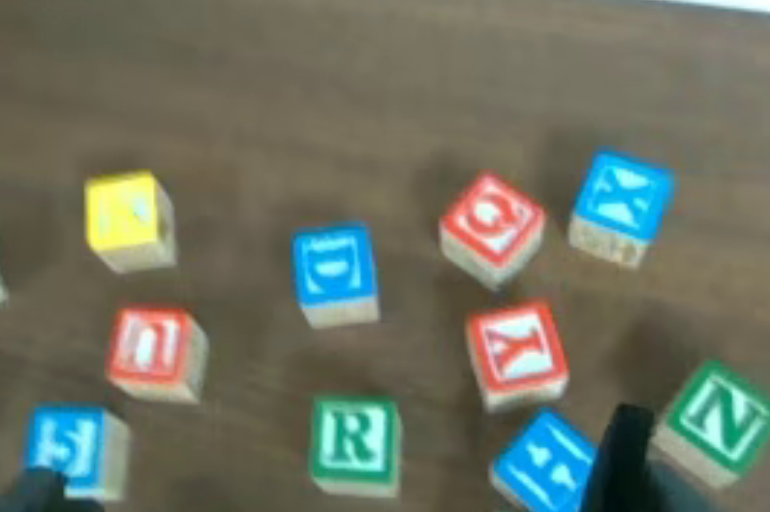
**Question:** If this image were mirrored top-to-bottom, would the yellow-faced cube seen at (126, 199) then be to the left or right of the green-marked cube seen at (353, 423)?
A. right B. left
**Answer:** B

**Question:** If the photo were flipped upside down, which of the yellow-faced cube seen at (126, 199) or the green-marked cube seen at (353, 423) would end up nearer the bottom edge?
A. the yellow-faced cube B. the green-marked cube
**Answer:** A

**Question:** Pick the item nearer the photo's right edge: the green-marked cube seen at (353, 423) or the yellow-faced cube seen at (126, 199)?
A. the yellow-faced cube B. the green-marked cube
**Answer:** B

